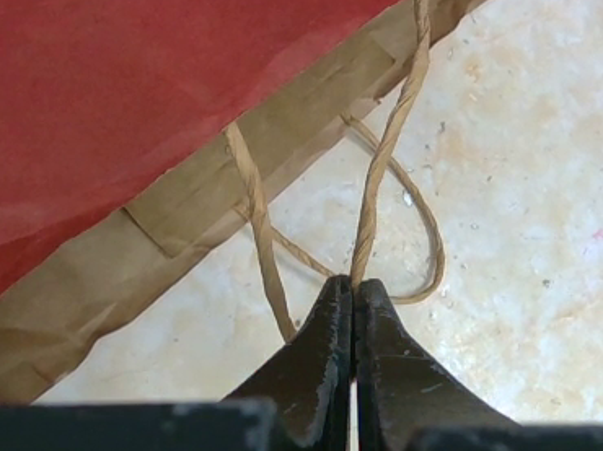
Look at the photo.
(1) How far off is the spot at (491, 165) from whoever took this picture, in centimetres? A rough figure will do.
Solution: 34 cm.
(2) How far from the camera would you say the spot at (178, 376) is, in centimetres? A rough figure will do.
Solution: 29 cm.
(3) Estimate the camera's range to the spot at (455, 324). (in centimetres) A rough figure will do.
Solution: 32 cm.
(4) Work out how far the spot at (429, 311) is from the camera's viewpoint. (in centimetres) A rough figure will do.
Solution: 32 cm.
